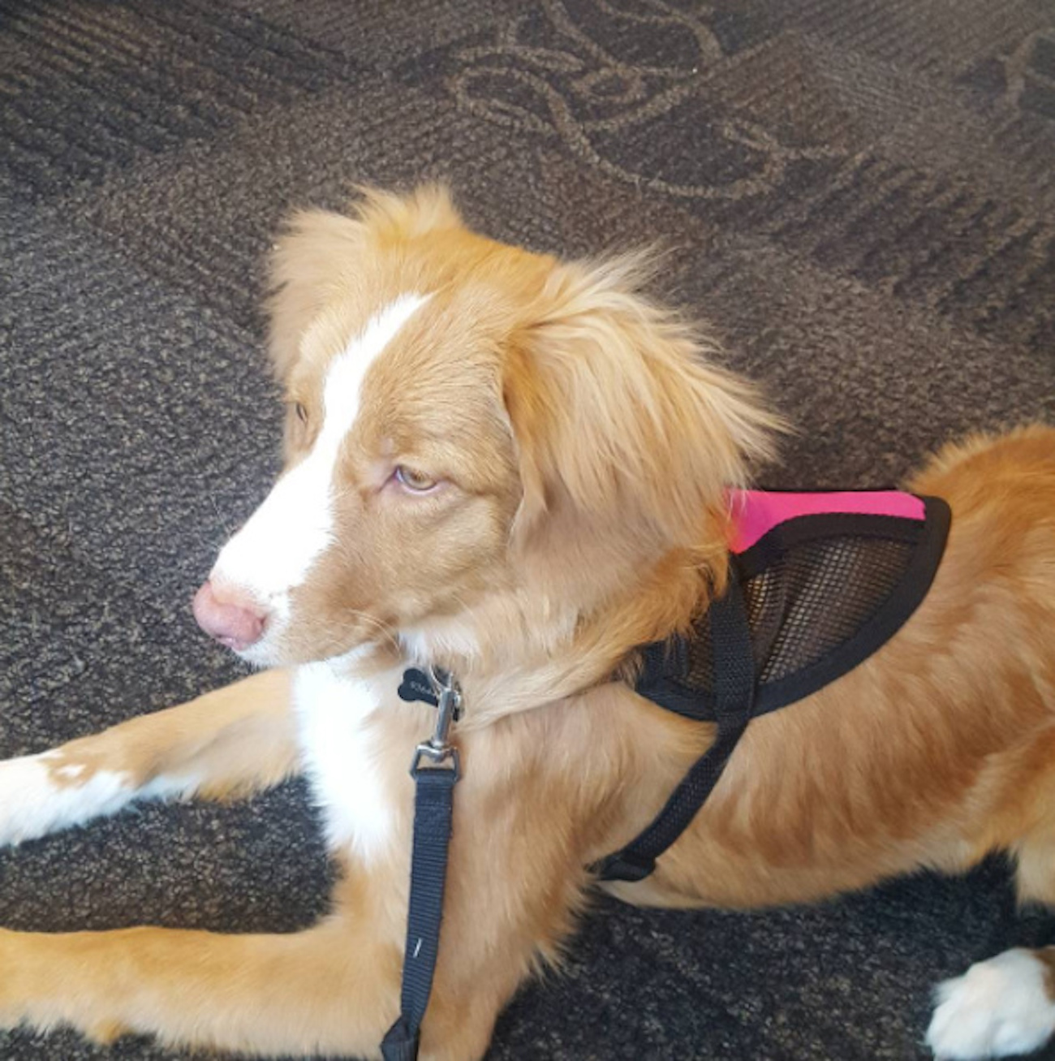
Input: Find the distance between the metal leash clip and the camera. In inches, please.
Output: ~30.7 inches
